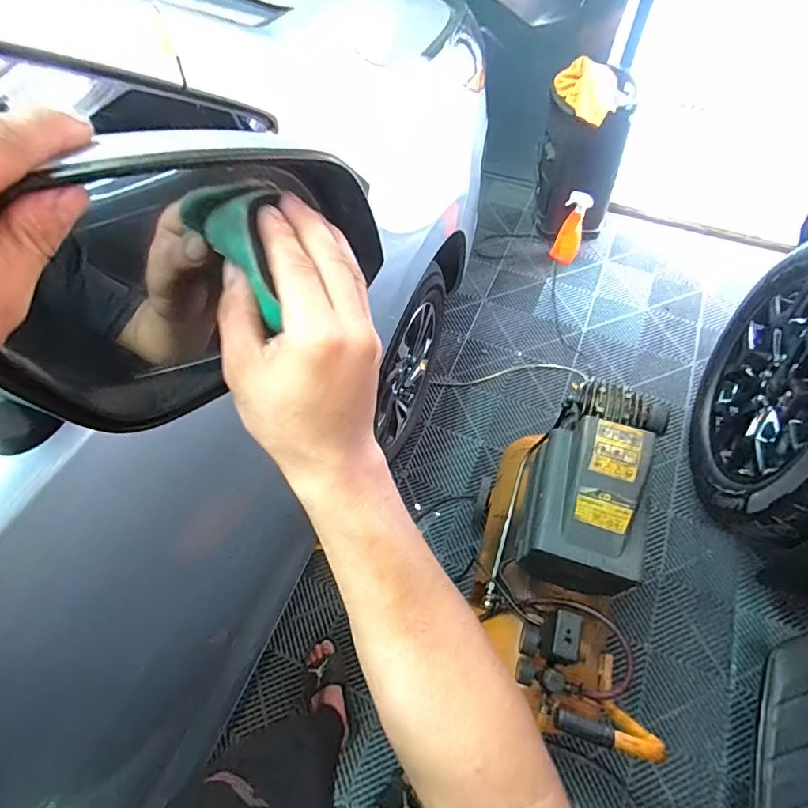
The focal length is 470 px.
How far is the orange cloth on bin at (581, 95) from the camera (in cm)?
155.9
